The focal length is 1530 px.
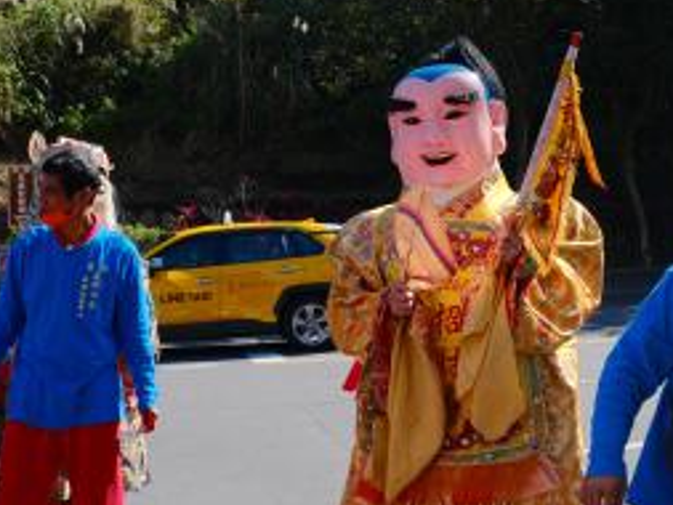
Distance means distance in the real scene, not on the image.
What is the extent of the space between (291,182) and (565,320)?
22.7m

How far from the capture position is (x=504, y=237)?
15.1 ft

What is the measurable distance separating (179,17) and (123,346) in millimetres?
24121

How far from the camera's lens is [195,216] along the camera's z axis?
23.3 m

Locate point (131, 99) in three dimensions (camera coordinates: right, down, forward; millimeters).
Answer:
(-3692, -2766, 27698)

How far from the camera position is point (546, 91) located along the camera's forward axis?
1001 inches

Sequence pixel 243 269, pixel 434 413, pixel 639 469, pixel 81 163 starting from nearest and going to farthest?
pixel 639 469 < pixel 434 413 < pixel 81 163 < pixel 243 269

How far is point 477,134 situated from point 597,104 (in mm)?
21639

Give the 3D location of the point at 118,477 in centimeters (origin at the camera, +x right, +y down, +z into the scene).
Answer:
(-76, 78, 539)

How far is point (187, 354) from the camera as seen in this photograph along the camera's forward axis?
15.6 metres

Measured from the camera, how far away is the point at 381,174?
27.5 meters

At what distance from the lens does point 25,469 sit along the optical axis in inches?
208

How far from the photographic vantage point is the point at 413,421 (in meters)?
4.59

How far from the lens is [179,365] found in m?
14.3

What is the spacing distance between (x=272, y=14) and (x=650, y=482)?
82.5ft

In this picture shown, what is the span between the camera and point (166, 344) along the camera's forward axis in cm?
1537

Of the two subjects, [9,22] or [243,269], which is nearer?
[243,269]

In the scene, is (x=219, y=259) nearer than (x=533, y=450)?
No

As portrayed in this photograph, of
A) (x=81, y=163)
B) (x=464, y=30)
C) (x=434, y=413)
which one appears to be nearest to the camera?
(x=434, y=413)

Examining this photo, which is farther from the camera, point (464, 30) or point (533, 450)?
point (464, 30)

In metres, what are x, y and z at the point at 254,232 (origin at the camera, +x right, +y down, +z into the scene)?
(-0.82, -0.20, 15.40)

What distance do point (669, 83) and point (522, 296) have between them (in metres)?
21.9

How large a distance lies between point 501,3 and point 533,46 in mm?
1212
